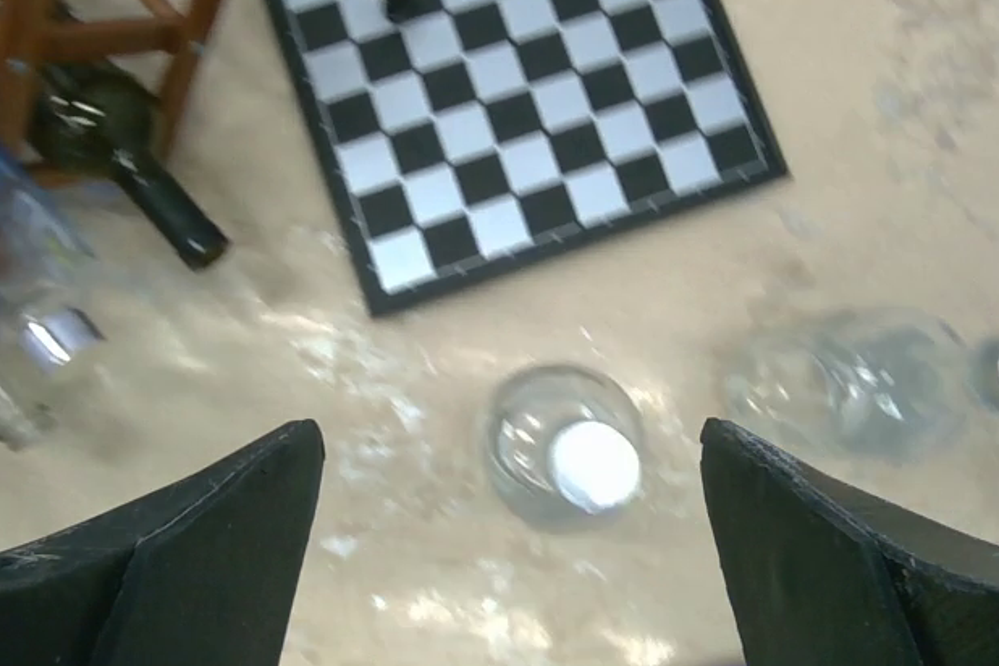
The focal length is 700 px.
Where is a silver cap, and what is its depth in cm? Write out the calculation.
Position in the image: (60, 333)
Opposite edges: (43, 315), (75, 358)
Size in the image = sqrt((75 - 43)^2 + (358 - 315)^2) = 54 px
Physical size ≈ 2.6 cm
Depth = focal length * physical size / size in the image = 700 * 2.6 / 54 = 33.7 cm
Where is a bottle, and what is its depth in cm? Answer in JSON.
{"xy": [564, 482], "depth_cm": 25.9}
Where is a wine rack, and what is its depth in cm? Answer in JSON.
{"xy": [13, 37], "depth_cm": 32.9}
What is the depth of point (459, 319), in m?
0.504
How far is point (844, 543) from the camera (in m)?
0.087
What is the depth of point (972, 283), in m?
0.529
